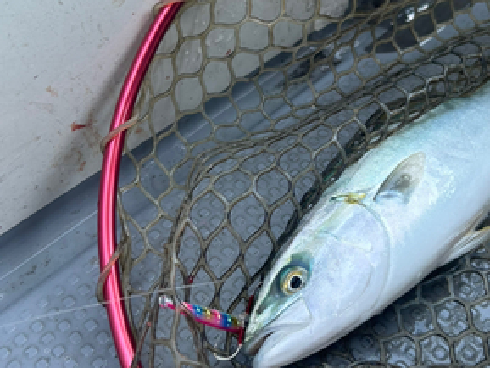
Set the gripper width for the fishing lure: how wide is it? 0.011 m
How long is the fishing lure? 0.062 m
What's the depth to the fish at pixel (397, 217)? 0.556 m
